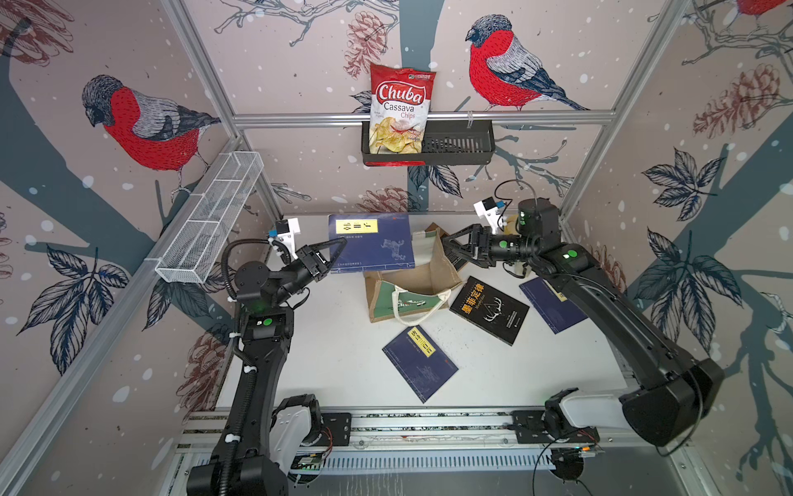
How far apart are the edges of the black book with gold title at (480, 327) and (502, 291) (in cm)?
14.8
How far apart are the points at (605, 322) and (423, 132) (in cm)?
67.4
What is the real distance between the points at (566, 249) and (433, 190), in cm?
72.4
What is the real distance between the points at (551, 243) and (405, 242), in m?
0.301
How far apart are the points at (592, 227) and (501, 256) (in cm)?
69.0
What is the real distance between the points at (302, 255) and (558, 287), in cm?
47.6
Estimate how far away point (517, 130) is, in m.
1.017
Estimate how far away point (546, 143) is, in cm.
104.2
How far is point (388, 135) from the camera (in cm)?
89.2
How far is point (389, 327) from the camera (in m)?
0.924
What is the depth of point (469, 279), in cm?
101.3
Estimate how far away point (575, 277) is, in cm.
49.7
